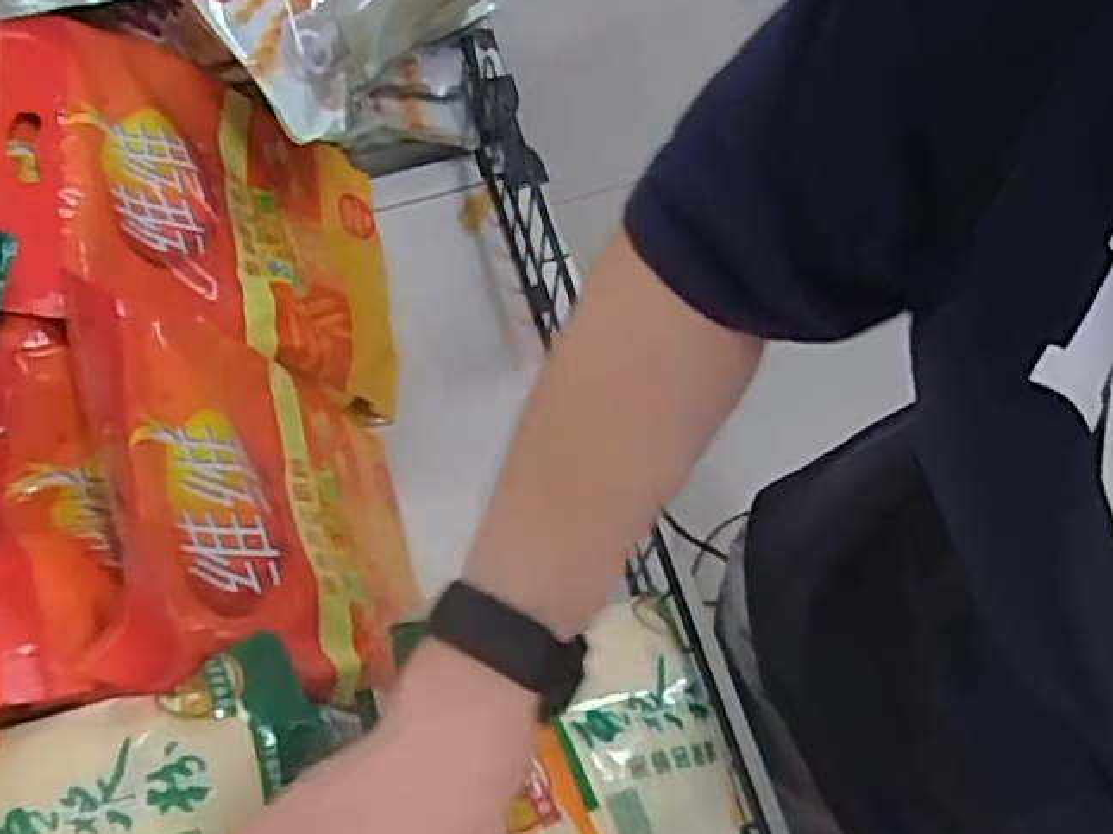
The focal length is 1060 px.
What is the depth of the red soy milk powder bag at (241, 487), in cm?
66.6
